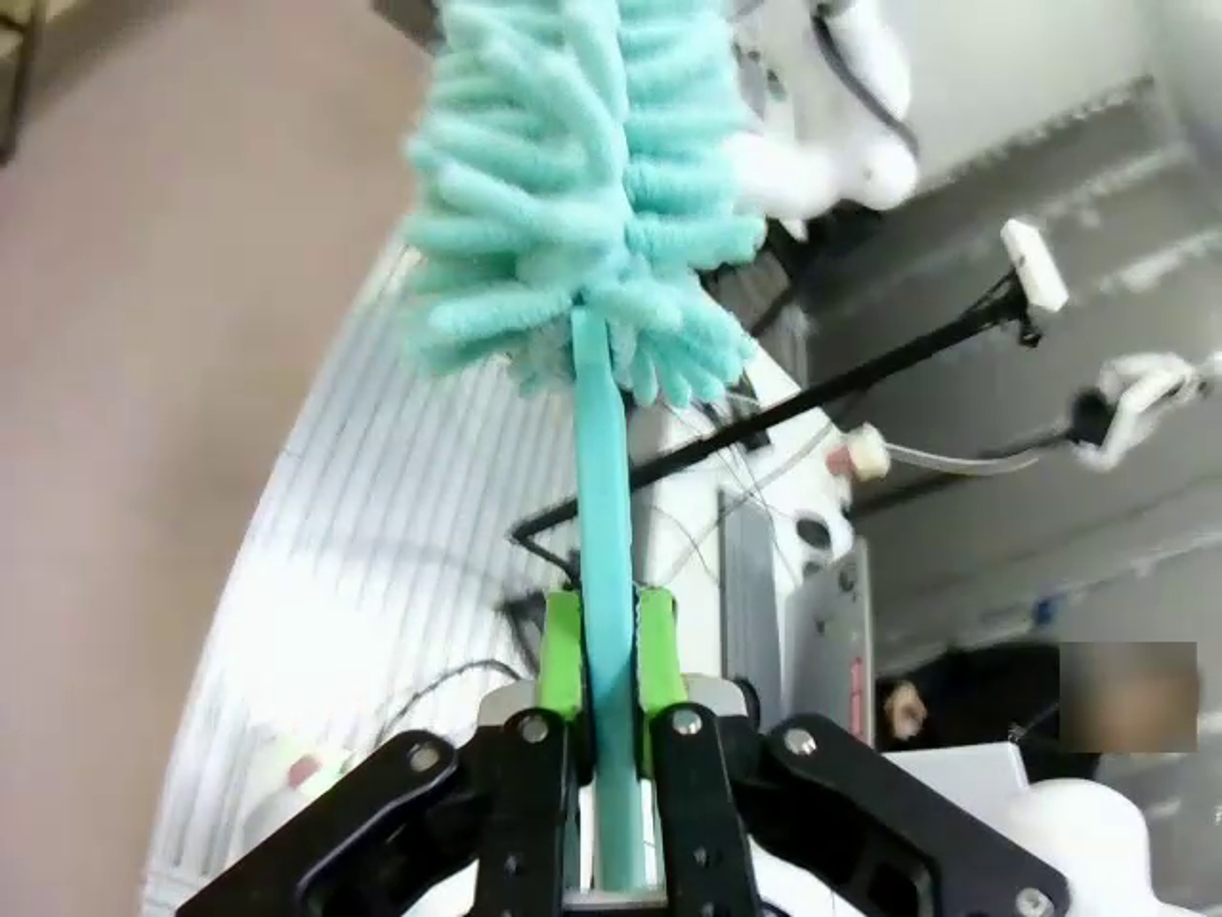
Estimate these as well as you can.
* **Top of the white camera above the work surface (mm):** 708
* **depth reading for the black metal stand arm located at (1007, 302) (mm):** 416
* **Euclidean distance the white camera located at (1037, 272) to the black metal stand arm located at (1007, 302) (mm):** 32
